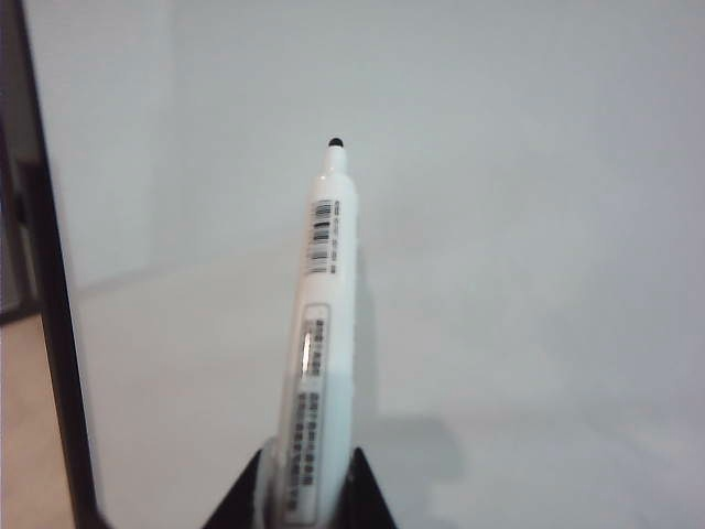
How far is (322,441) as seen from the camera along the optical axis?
0.094 meters

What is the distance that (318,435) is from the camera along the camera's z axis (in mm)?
94

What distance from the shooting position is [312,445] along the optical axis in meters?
0.093

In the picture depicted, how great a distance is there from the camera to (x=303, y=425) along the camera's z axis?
0.312 ft
